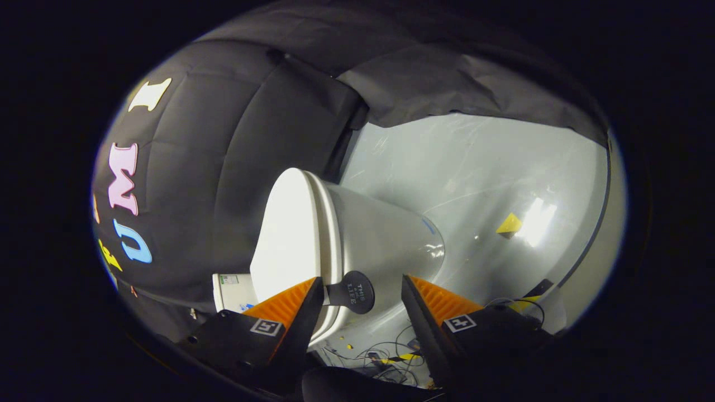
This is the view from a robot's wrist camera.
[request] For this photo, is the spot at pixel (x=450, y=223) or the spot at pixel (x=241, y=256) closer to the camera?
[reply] Measured from the camera, the closer of the spot at pixel (x=450, y=223) and the spot at pixel (x=241, y=256) is the spot at pixel (x=450, y=223).
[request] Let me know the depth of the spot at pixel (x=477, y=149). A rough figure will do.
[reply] The spot at pixel (x=477, y=149) sits 388 millimetres from the camera.
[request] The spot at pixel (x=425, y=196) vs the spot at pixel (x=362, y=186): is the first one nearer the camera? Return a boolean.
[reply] true
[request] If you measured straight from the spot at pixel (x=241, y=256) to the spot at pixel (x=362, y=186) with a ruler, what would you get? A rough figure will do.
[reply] Measured point to point, the spot at pixel (x=241, y=256) and the spot at pixel (x=362, y=186) are 773 millimetres apart.
